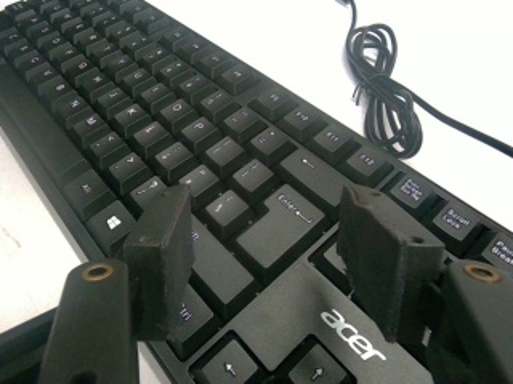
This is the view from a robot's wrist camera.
**Question:** Estimate the actual length of the shift key at (281, 236).
**Answer:** 0.035 m

**Question:** Could you tell me the width of the shift key at (281, 236)?
**Answer:** 0.020 m

**Question:** Of the two, the black keyboard and the shift key at (281, 236), which one is farther back?
**Answer:** the black keyboard

